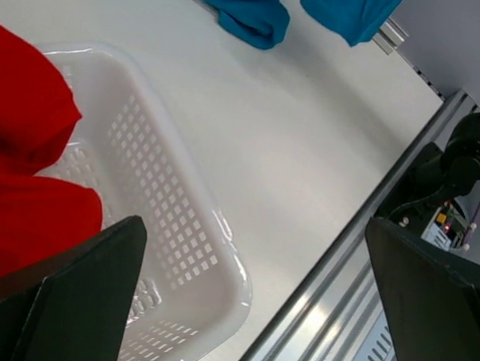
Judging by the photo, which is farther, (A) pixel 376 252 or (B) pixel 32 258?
(B) pixel 32 258

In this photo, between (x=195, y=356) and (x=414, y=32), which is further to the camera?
(x=414, y=32)

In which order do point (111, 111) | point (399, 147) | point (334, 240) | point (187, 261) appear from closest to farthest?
1. point (187, 261)
2. point (111, 111)
3. point (334, 240)
4. point (399, 147)

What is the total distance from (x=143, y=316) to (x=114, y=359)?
0.25 m

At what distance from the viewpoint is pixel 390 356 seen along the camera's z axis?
442 millimetres

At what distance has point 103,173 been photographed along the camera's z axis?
394mm

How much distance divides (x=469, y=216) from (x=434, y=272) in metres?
0.60

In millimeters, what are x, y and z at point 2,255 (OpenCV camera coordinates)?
(-138, 43, 233)

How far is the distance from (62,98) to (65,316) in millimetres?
268

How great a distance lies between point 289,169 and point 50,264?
0.42 metres

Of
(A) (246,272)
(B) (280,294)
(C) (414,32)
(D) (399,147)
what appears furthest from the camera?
(C) (414,32)

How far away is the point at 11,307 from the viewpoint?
7.2cm

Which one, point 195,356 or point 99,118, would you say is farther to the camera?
point 99,118

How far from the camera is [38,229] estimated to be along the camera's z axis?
0.26 m

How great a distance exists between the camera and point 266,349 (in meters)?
0.39

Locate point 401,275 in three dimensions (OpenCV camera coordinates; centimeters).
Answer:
(4.8, 2.8, 11.3)

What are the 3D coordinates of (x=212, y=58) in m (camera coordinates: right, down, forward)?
(-0.037, -0.163, 0.523)

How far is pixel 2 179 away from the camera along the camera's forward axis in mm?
256

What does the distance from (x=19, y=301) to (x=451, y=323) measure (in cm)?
8.9

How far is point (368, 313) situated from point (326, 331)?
0.06 metres

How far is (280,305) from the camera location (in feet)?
1.37

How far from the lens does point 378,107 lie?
2.053ft

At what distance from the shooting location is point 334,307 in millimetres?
440
